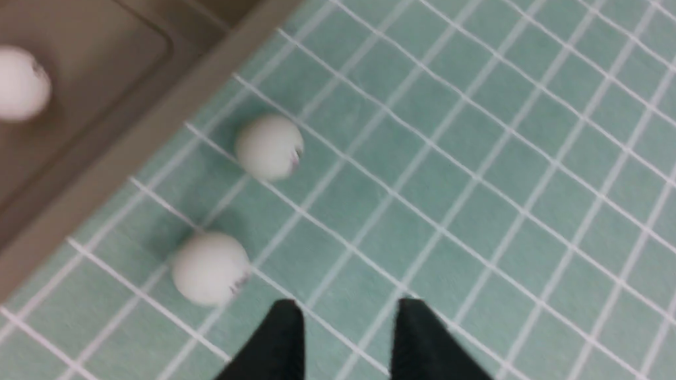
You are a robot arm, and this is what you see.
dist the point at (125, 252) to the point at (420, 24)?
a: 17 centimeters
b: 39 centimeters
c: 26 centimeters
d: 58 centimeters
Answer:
c
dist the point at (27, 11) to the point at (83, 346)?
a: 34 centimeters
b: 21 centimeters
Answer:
b
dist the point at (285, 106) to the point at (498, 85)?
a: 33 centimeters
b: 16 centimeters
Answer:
b
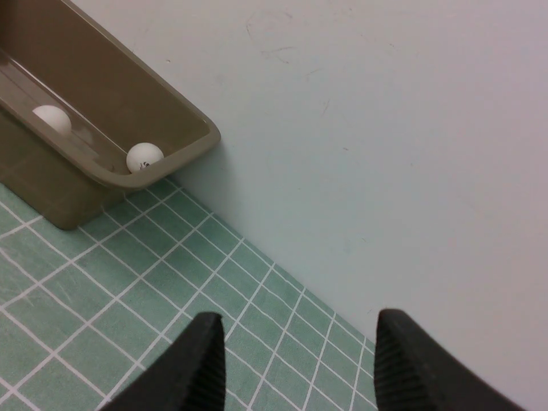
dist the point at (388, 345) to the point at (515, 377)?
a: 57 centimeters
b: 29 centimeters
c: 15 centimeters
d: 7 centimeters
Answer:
a
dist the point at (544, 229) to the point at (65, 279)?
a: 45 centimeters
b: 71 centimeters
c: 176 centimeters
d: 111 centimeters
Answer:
a
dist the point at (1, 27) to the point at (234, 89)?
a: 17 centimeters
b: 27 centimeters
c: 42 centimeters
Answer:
b
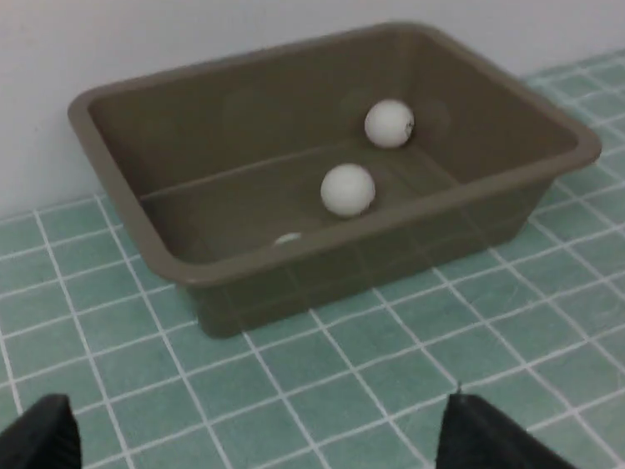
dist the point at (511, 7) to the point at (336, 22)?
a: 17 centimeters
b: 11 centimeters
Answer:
a
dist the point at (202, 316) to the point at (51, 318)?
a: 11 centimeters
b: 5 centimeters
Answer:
a
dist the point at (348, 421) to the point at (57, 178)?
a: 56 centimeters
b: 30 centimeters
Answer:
b
